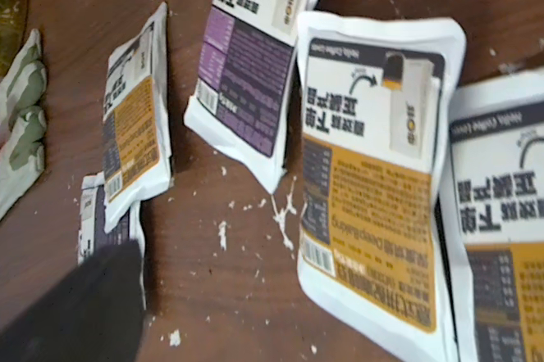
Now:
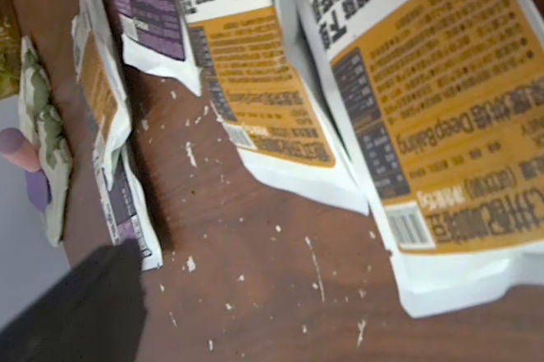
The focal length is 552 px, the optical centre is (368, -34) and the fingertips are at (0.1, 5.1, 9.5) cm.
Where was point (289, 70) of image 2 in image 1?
[425, 233]
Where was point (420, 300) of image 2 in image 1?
out of view
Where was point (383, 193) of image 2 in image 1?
out of view
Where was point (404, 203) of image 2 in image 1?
out of view
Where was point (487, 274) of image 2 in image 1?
out of view
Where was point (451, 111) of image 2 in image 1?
out of view
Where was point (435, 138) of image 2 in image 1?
out of view
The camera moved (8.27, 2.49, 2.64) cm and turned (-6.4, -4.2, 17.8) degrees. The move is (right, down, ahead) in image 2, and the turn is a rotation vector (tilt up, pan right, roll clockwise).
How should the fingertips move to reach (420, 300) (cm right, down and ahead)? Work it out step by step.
In image 1: out of view, so can't triangulate
Depth: about 16.0 cm
Right of the camera: about 1.5 cm
Down from the camera: about 9.1 cm
Offset = (right, down, depth) - fingertips = (1.5, 9.1, 16.0) - (0.1, 5.1, 9.5) = (1.4, 4.0, 6.5) cm
Between the fingers? no
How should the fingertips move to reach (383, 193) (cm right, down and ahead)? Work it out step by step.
In image 1: out of view, so can't triangulate
Depth: about 15.3 cm
Right of the camera: about 0.4 cm
Down from the camera: about 5.9 cm
Offset = (right, down, depth) - fingertips = (0.4, 5.9, 15.3) - (0.1, 5.1, 9.5) = (0.3, 0.8, 5.8) cm
Between the fingers? no
